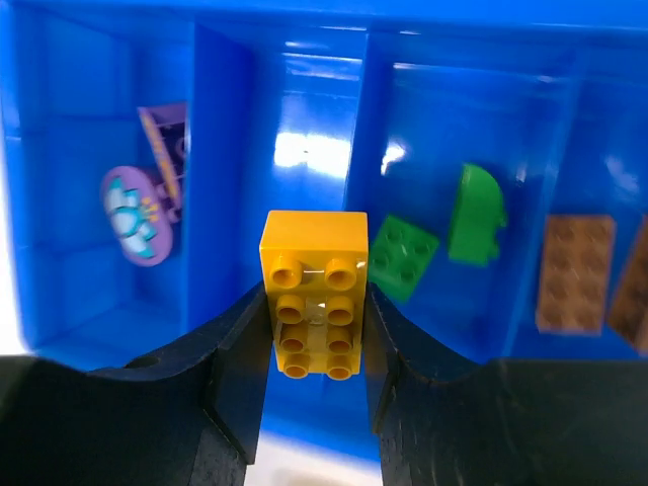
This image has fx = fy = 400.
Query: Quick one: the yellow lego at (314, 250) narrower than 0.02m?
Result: No
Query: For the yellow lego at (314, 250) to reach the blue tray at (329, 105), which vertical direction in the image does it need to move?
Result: Up
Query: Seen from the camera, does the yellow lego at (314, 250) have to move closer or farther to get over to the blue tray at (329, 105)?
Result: Farther
